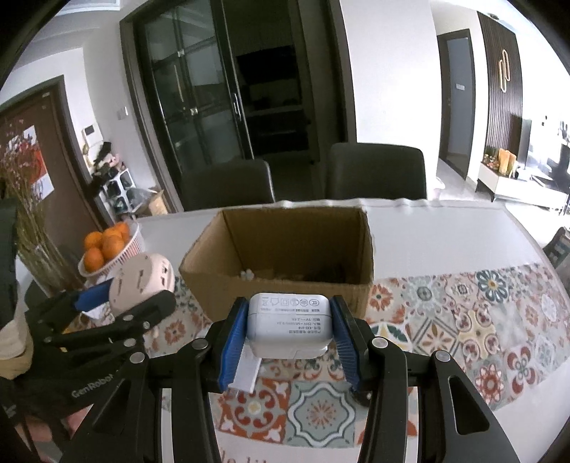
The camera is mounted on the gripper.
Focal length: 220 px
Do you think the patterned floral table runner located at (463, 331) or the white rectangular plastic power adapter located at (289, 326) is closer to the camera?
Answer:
white rectangular plastic power adapter
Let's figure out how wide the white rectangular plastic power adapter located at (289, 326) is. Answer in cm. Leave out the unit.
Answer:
4
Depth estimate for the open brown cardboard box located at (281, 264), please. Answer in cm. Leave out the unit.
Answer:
41
